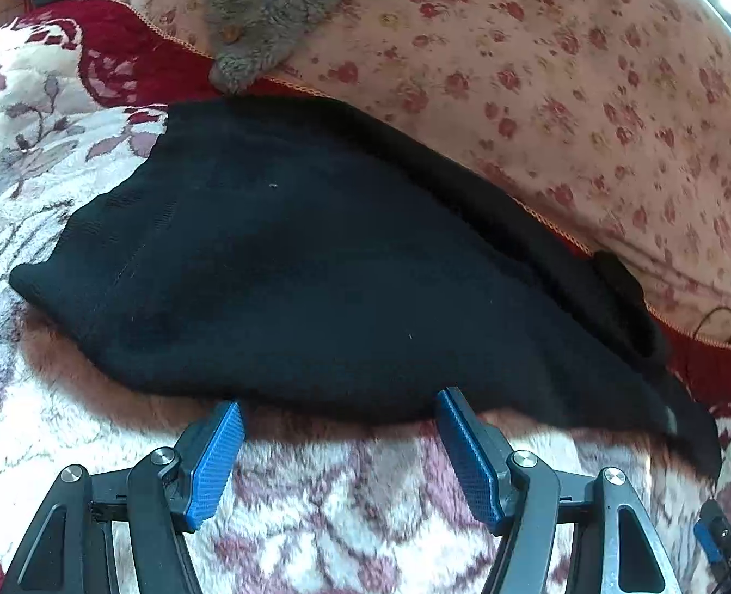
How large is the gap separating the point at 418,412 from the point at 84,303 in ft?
0.442

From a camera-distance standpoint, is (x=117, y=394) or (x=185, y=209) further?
(x=185, y=209)

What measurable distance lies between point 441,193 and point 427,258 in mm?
88

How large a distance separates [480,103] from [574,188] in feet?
0.440

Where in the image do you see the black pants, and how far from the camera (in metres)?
[324,282], 0.140 metres

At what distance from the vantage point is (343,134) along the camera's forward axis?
0.249 m

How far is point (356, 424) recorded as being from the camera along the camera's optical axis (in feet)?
0.402

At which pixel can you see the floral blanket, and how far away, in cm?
[345, 544], 9.5 cm

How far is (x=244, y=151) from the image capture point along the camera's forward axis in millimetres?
188

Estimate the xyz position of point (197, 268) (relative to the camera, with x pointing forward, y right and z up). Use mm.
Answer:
(119, -65, 12)

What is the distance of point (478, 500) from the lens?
7.2 centimetres

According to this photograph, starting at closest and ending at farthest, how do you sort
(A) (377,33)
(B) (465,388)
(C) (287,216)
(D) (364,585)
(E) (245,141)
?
(D) (364,585) < (B) (465,388) < (C) (287,216) < (E) (245,141) < (A) (377,33)

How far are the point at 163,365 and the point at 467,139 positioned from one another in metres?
0.331

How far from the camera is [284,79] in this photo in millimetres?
308

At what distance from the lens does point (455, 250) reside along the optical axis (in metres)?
0.190

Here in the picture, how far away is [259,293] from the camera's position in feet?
0.413

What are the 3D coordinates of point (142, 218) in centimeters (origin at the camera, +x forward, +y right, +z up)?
(12.6, -10.1, 3.8)

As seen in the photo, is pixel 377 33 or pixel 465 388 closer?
pixel 465 388

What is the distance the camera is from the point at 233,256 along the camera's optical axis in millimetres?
129
